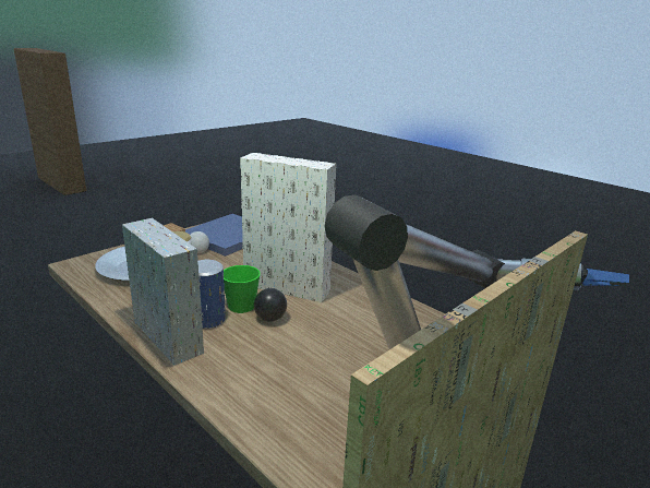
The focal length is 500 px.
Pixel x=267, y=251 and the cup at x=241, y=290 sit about 12.0 centimeters from each other.
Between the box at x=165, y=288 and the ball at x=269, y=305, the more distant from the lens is the ball.
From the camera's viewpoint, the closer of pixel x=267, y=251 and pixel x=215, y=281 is pixel x=215, y=281.
